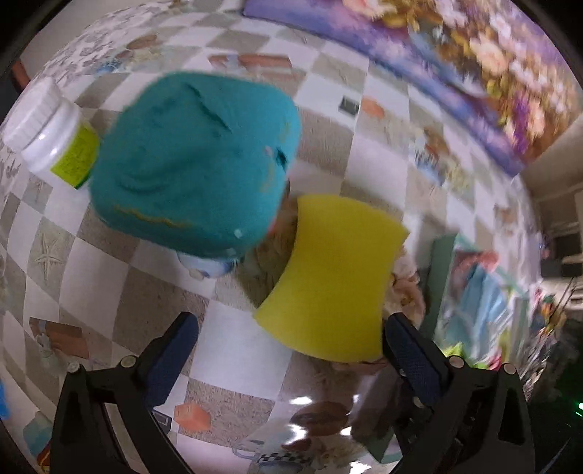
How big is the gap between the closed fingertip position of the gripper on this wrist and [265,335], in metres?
0.036

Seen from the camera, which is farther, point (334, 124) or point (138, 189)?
point (334, 124)

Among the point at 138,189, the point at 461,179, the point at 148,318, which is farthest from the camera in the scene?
the point at 461,179

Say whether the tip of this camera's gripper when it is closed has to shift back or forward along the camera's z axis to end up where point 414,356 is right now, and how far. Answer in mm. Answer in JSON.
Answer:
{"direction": "back", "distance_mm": 55}

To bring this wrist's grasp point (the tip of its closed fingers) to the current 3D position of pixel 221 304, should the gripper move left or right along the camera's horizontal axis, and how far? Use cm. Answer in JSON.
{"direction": "left", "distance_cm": 4.7}

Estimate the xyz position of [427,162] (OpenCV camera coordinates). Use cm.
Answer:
(15.9, -10.2, 20.9)

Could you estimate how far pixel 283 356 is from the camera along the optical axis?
0.150m

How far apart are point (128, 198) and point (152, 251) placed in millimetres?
90

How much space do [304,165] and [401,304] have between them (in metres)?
0.132

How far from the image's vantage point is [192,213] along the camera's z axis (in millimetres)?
67

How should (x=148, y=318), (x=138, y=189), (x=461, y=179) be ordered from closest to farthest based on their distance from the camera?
1. (x=138, y=189)
2. (x=148, y=318)
3. (x=461, y=179)

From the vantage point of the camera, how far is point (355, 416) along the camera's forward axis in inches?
6.08

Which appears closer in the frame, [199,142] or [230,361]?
[199,142]

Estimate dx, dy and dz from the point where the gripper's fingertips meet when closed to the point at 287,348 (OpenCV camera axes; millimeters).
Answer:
(-2, 36, 20)

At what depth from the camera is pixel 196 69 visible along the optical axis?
0.534 feet

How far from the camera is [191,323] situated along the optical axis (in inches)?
3.80

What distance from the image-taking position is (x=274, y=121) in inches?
3.02

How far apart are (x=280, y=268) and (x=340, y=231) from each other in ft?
0.176

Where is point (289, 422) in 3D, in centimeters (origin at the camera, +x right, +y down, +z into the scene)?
(-0.1, 14.0, 14.2)

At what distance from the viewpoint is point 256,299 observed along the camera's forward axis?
0.497 ft

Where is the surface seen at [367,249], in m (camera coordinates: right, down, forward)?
(0.044, 0.000, 0.122)

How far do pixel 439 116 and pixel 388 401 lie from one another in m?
0.379

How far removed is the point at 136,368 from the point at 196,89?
11.2cm

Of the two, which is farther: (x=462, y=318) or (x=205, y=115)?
(x=462, y=318)

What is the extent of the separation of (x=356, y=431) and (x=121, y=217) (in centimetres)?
23.8

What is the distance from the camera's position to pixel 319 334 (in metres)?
0.115

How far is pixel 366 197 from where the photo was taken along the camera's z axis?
0.181 metres
